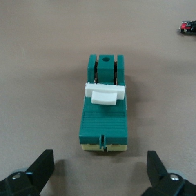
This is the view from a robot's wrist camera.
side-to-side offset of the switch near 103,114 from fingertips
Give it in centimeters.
Right: 0.5 centimetres.
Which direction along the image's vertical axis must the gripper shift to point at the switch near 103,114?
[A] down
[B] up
[B]
